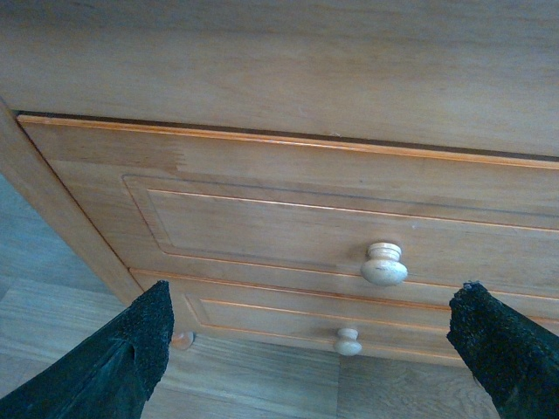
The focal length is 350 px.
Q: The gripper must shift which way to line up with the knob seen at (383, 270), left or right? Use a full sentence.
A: Measured against the claw, the knob seen at (383, 270) lies right.
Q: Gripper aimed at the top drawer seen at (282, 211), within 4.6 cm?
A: Yes
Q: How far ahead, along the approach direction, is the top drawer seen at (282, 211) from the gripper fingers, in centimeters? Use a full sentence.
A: The gripper's remaining advance to be level with the top drawer seen at (282, 211) is 8.4 cm.
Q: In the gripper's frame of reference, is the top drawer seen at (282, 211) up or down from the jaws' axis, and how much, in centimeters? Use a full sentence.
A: In the end effector's frame, the vertical correction needed to align with the top drawer seen at (282, 211) is 2.1 cm down.
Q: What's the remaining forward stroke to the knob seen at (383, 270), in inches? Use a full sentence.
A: Along the gripper's pointing direction, the knob seen at (383, 270) lies ahead of the fingertips by 2.6 in.
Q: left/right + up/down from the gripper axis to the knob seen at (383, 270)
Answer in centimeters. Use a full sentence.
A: To line the gripper up with the knob seen at (383, 270) in its own frame, it should move 4.5 cm right and 4.6 cm down.
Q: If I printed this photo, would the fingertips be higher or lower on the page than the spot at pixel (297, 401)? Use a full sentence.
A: The fingertips are higher in the photo.
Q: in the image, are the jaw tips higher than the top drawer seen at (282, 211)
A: No.
